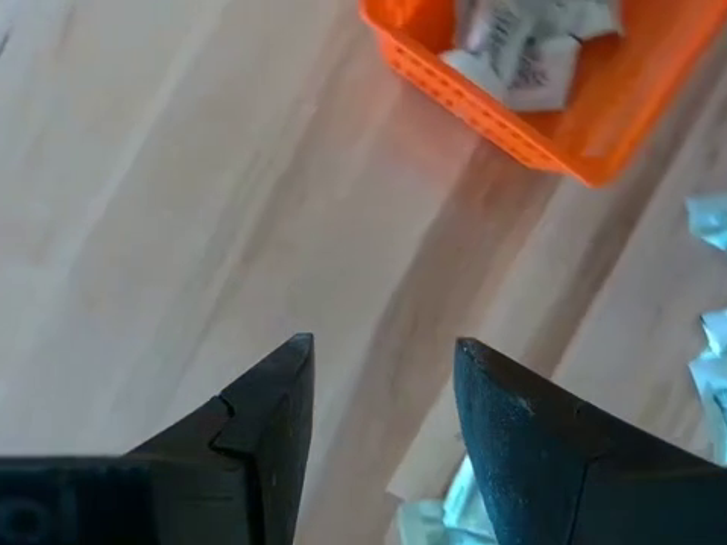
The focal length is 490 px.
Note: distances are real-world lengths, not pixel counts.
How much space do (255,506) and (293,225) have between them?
6.87 inches

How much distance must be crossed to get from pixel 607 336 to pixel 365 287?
123 millimetres

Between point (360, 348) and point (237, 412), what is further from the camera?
point (360, 348)

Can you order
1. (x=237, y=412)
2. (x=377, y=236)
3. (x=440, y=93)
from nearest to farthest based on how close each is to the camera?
(x=237, y=412), (x=440, y=93), (x=377, y=236)

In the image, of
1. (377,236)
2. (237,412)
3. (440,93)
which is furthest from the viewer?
(377,236)

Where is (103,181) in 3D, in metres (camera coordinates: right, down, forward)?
(-0.120, -0.042, 0.222)

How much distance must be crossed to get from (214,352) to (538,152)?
16.7 cm

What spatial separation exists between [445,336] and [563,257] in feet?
0.229

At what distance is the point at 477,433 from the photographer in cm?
9.5

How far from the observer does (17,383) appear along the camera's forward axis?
0.720 ft

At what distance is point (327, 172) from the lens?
9.14 inches

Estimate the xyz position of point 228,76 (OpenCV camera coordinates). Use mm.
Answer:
(-63, -91, 227)

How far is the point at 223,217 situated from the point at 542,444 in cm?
18.8

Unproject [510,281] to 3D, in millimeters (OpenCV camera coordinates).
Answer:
(71, 4, 241)

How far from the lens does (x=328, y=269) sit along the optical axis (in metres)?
0.233

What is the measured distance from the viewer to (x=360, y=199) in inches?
9.20

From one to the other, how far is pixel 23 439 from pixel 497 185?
0.253 metres

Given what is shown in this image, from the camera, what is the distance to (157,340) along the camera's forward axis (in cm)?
22.6

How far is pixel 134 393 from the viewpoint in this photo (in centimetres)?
22.5

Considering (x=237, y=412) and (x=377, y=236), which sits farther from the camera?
(x=377, y=236)

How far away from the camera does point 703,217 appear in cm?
24.5

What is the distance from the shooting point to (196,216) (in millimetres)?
227
